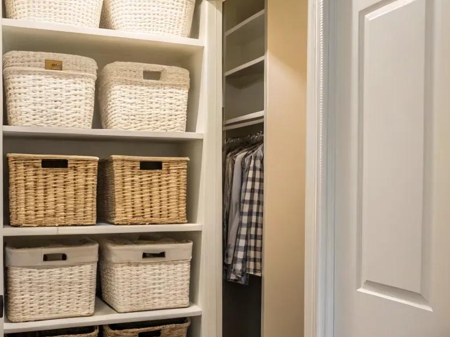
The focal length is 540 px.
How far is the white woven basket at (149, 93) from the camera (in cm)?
224.6
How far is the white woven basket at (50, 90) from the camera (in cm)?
206.6
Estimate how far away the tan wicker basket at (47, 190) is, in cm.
211.3
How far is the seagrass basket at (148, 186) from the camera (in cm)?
227.9
